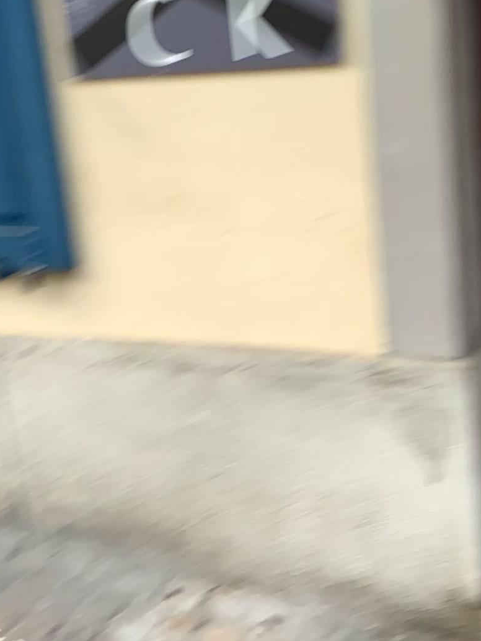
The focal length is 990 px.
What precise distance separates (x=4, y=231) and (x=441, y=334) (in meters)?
0.97

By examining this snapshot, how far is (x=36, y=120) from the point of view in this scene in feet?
6.70

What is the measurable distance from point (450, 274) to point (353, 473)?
18.4 inches

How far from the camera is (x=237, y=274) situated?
6.54 feet

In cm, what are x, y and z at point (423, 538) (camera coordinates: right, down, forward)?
(36, 43, 200)

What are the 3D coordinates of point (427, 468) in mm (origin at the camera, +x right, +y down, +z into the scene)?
(361, 285, 1948)

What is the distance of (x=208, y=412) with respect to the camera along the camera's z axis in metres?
2.12

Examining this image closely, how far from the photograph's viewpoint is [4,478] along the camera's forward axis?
2.45m

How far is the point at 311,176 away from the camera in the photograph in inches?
73.0

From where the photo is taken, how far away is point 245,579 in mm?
2232

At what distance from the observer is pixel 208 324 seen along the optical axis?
2.06 meters

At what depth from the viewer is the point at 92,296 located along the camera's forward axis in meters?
2.17

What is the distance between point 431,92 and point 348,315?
45cm

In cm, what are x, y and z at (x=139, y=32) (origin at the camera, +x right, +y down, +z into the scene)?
(-20, -56, 188)

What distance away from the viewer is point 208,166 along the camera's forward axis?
194 cm
